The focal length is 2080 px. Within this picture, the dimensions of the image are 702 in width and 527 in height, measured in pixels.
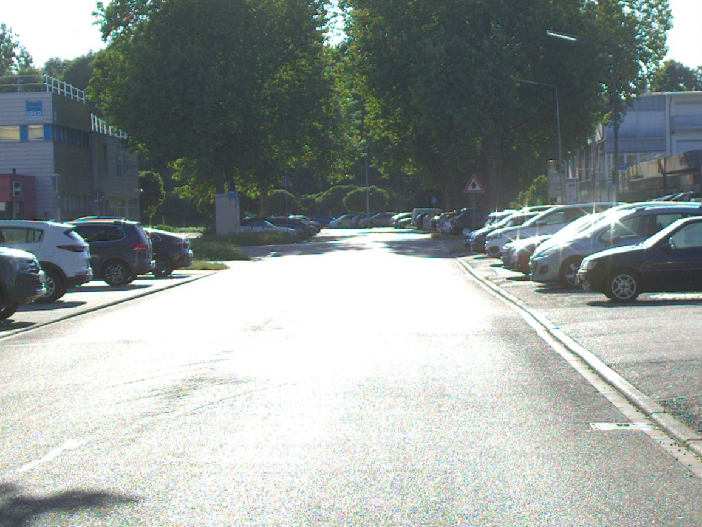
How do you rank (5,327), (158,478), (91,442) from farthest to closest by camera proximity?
(5,327), (91,442), (158,478)

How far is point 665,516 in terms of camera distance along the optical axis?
1123cm

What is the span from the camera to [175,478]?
1276 centimetres

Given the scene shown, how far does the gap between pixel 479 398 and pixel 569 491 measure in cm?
645

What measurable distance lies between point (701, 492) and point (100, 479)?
3607mm

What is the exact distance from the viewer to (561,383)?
20.2 m

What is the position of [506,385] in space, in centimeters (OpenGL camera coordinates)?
(150, -116, -1995)

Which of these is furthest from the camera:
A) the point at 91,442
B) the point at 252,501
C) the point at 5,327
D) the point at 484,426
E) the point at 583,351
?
the point at 5,327

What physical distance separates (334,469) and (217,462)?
2.79 feet

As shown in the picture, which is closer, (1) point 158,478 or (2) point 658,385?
(1) point 158,478

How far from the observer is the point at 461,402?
1830 centimetres

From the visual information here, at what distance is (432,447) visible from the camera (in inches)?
579

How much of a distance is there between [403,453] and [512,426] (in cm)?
230

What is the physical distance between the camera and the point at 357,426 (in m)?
16.2

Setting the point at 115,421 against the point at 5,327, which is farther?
the point at 5,327

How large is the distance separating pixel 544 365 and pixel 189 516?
11725 millimetres

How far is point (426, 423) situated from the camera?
54.2 feet

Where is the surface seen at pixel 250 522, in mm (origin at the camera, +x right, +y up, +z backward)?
(-522, -1330, -10808)

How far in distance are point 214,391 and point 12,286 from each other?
15.5 metres

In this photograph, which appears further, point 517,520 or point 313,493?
point 313,493

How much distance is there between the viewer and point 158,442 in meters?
15.0

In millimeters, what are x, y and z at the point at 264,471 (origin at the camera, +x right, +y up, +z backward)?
(-546, -1301, -13142)

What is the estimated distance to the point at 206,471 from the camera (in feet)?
43.3
